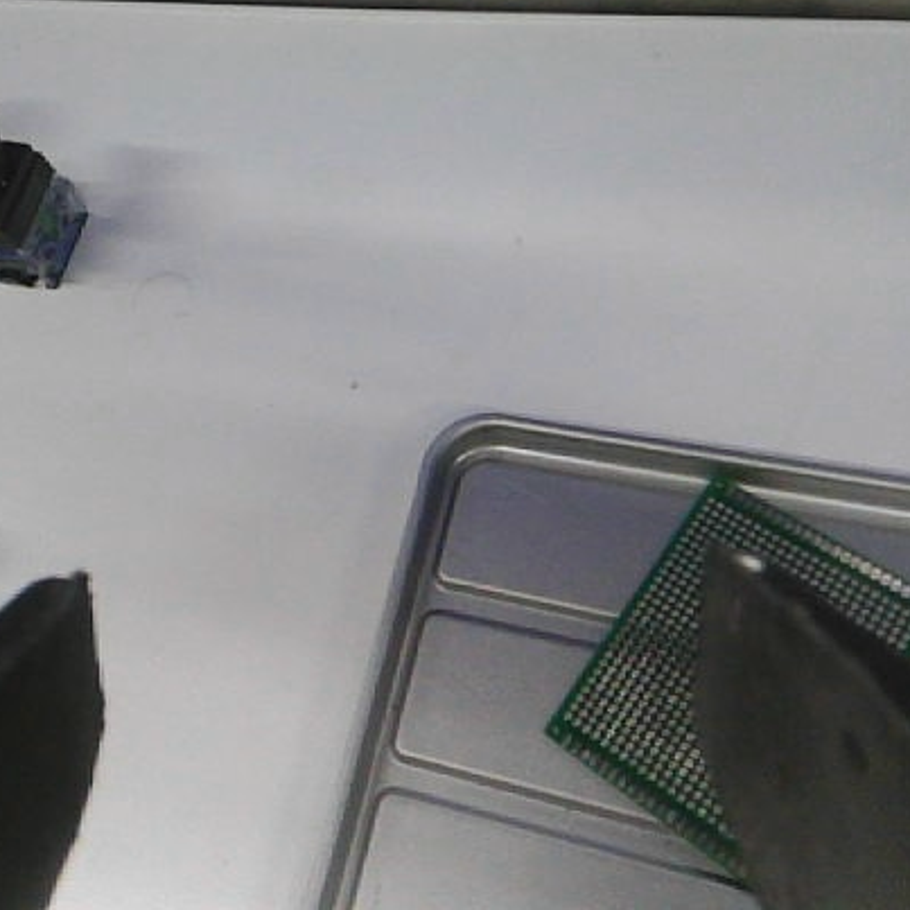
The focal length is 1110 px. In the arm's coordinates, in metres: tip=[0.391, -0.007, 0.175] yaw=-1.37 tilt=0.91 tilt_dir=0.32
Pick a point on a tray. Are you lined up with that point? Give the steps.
Tray: pixel (540, 520)
Spot straight below the gripper: (515, 852)
Gap right in the picture ≈ 0.013 m
Gap up in the picture ≈ 0.079 m
Picture right, in the arm's axes = (cos(yaw), sin(yaw)) = (cos(-1.37), sin(-1.37)) = (0.199, -0.980)
Picture up, in the arm's axes = (-sin(yaw), cos(yaw)) = (0.980, 0.199)
Move = gap right × picture right + gap up × picture up = 0.013 × (0.199, -0.980) + 0.079 × (0.980, 0.199) = (0.080, 0.003) m
Goal = tip + move = (0.391, -0.007) + (0.080, 0.003) = (0.471, -0.004) m
Distance to move = √(0.080² + 0.003²) = 0.080 m
Lined up (within 0.02 m)? 0.080 ≥ 0.02, so no
